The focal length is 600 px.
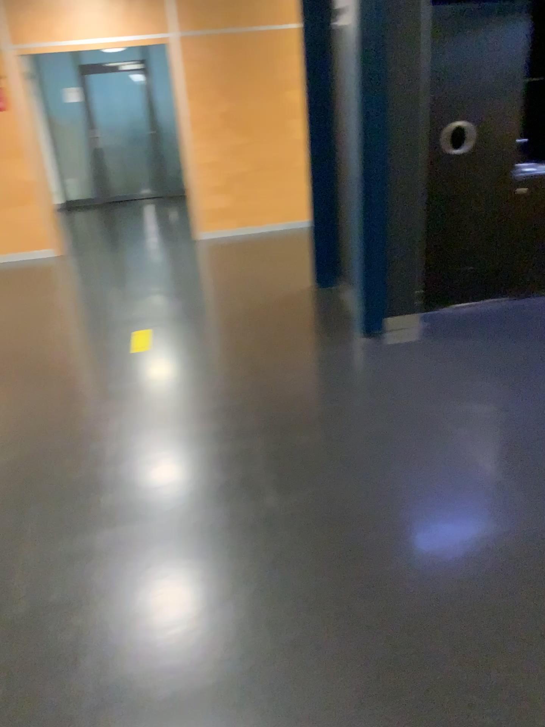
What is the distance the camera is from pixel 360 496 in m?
2.32

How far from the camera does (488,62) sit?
360cm

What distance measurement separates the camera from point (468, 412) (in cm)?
283

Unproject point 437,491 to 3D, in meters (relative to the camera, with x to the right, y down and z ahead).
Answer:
(0.64, 0.52, 2.31)

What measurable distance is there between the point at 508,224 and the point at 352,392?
72.4 inches

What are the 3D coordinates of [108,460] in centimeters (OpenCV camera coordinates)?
(-74, 47, 269)

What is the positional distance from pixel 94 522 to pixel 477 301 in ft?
9.92

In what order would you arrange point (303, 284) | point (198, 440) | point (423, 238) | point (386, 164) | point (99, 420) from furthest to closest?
point (303, 284) > point (423, 238) > point (386, 164) > point (99, 420) > point (198, 440)

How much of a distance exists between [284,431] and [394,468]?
1.88ft

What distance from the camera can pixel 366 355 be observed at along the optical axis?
3514 mm

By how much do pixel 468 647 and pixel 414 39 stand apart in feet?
10.4

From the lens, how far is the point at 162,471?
2.58 metres

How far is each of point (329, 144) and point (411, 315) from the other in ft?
4.22

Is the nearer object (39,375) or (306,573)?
(306,573)

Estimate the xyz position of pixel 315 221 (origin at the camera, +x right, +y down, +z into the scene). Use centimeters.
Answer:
(33, -101, 450)

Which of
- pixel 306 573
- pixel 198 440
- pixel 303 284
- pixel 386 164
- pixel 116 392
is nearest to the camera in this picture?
pixel 306 573

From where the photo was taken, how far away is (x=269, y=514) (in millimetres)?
2266

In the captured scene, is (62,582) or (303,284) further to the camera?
(303,284)

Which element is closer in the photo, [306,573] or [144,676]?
[144,676]

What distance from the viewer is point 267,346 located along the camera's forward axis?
12.3ft

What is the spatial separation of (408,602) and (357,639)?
212 millimetres

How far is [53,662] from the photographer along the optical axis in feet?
5.68

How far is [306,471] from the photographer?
8.20 feet
